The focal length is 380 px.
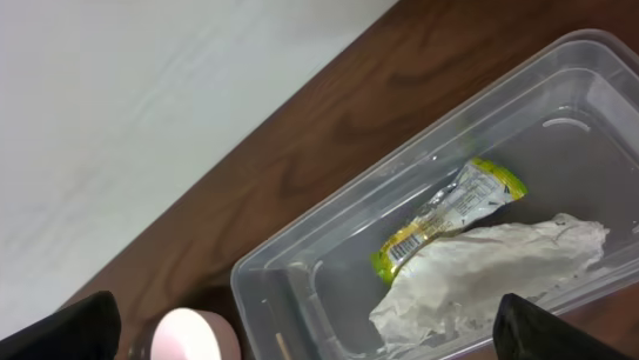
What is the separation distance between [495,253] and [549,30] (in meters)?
0.189

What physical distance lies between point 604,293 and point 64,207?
53.8cm

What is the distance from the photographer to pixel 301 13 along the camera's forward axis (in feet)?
1.163

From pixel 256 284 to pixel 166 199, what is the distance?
243mm

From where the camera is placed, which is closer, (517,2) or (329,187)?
(517,2)

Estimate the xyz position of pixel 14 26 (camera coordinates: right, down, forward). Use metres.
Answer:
(-0.211, -0.106, 0.253)

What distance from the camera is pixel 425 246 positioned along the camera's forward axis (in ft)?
1.027

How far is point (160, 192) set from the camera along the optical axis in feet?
1.648

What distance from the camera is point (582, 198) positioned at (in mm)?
294

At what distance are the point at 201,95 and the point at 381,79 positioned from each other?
0.605ft

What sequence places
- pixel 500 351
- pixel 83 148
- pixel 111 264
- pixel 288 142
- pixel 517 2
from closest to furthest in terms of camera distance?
pixel 500 351, pixel 517 2, pixel 83 148, pixel 288 142, pixel 111 264

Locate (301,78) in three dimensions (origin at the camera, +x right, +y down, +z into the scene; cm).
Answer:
(-2.1, -11.4, 43.1)

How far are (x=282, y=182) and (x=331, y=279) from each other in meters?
0.124

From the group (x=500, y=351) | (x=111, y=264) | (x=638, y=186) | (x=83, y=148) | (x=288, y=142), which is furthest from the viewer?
(x=111, y=264)

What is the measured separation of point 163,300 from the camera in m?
0.521

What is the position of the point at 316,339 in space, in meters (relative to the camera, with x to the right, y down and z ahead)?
(-0.003, 0.163, 0.388)

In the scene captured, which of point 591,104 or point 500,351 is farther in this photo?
point 591,104

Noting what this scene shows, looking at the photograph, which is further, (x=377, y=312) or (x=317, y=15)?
(x=317, y=15)

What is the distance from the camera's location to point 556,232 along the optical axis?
28.5 centimetres

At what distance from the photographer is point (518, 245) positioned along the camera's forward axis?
0.290 metres

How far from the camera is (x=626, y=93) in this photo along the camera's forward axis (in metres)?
0.230

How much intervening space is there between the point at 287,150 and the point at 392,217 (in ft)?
0.492

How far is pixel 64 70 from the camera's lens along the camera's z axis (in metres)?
0.295
